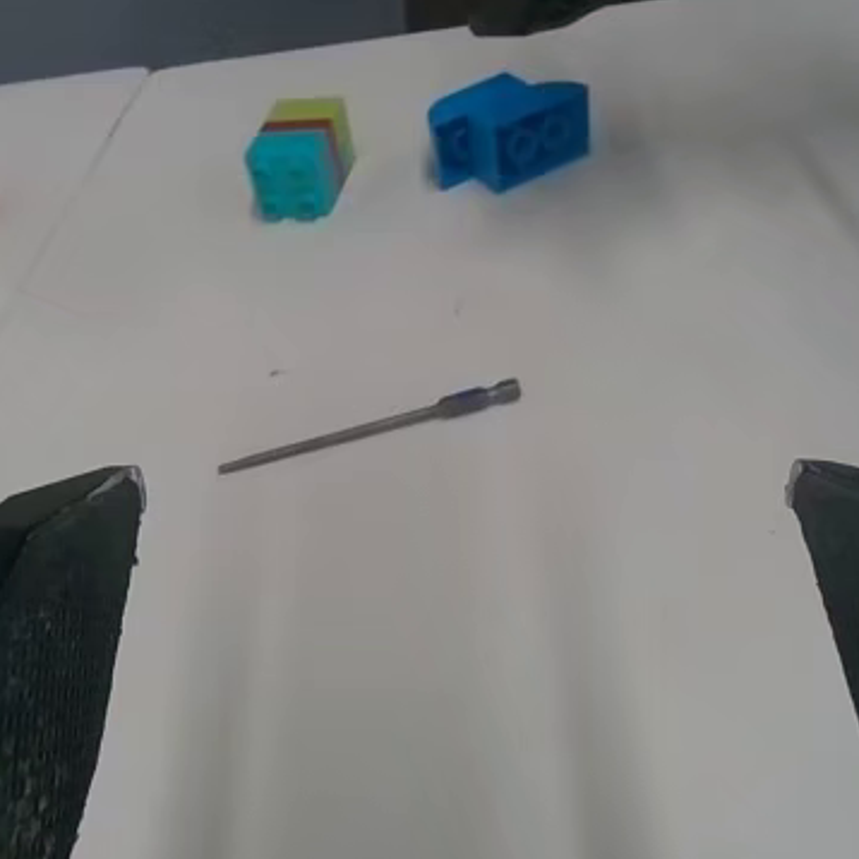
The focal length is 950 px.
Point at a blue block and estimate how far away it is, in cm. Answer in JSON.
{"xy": [291, 166], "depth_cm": 38.7}
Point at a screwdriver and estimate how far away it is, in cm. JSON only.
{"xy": [464, 404], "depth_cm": 30.0}
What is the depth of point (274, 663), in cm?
24.5
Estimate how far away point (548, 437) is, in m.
0.288
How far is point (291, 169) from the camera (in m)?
0.388
